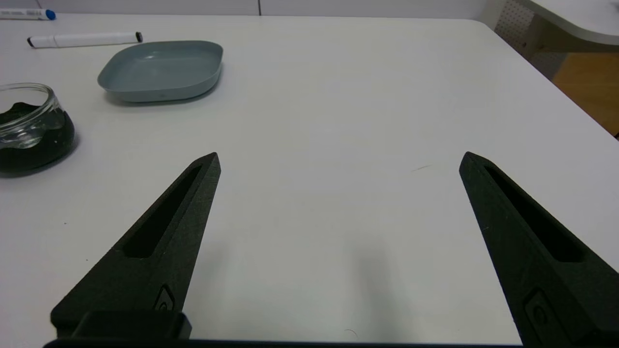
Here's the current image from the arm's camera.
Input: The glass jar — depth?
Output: 25.2 centimetres.
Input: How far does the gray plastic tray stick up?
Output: 2.1 centimetres.
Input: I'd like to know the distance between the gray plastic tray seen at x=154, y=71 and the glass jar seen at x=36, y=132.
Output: 17.4 centimetres.
